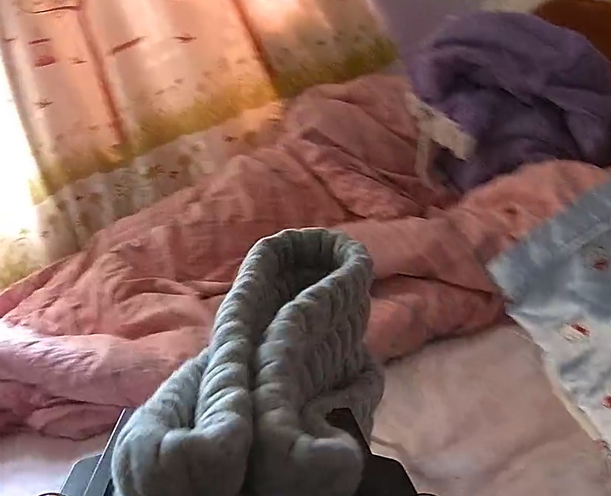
(1) From this vantage point, how far off is pixel 75,124? Use meters. Tell me briefly.
Solution: Maybe 1.236 m.
(2) Depth order question: does pixel 217,489 come after pixel 349,50 going away from the camera? True or false?
Solution: false
(3) For my depth test, please say which of pixel 604,174 and pixel 12,26 is the farther object. Tell me briefly.
Solution: It would be pixel 12,26.
